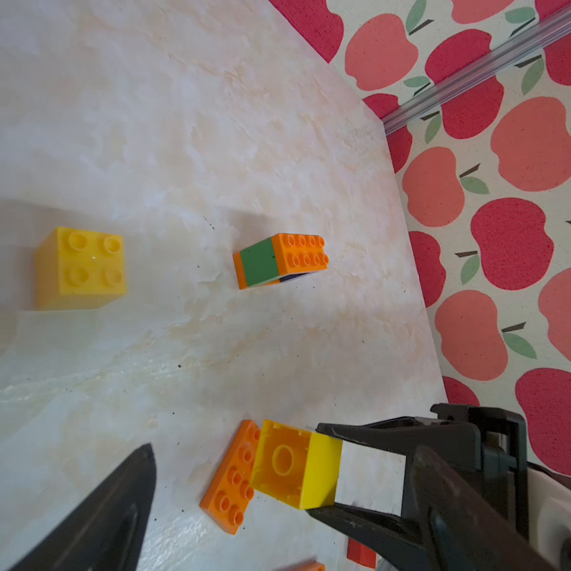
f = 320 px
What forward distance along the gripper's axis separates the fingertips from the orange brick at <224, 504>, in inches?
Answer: 2.6in
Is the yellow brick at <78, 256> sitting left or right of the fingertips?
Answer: left
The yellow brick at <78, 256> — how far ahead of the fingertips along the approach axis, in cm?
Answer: 8.4cm
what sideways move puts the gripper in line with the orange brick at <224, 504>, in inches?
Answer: 1.6in to the left
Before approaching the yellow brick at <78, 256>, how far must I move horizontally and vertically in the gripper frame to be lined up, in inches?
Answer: 4.0in to the left; 1.0in up
